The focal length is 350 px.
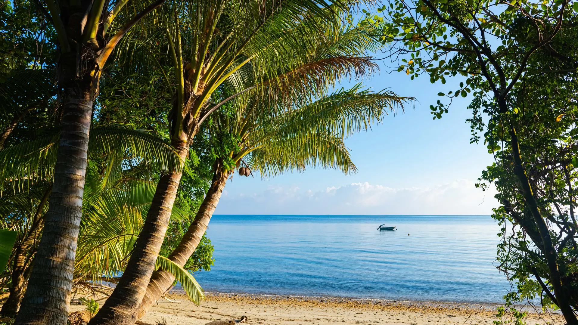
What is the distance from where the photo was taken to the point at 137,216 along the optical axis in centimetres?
469

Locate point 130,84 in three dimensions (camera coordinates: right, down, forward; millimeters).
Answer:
(-2646, -1312, 5879)

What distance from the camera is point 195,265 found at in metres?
7.87

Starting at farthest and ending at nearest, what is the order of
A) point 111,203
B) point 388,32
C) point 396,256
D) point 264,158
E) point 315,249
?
point 315,249
point 396,256
point 264,158
point 111,203
point 388,32

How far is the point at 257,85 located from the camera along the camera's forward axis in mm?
5766

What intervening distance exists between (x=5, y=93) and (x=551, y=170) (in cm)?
560

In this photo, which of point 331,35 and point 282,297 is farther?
point 282,297

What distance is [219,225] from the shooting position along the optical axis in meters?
79.2

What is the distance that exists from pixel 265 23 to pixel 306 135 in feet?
8.88

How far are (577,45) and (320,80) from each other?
4609 mm

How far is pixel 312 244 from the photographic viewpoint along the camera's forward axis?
33094 millimetres

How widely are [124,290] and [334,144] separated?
5.55 metres

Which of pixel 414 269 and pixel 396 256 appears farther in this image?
pixel 396 256

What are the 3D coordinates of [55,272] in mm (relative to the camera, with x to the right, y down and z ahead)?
(-1732, 816, 2607)

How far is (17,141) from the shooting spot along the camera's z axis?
5199mm

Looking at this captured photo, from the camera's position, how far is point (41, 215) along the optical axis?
16.5 feet

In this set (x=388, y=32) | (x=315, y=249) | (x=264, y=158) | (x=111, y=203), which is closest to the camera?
(x=388, y=32)

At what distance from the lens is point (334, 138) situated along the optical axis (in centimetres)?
813

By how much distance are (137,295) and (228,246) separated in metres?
28.8

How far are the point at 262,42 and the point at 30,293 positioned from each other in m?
3.61

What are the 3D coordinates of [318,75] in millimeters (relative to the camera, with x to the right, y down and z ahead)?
(557, -1672, 6742)

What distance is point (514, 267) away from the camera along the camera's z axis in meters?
2.79

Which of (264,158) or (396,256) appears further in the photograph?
(396,256)
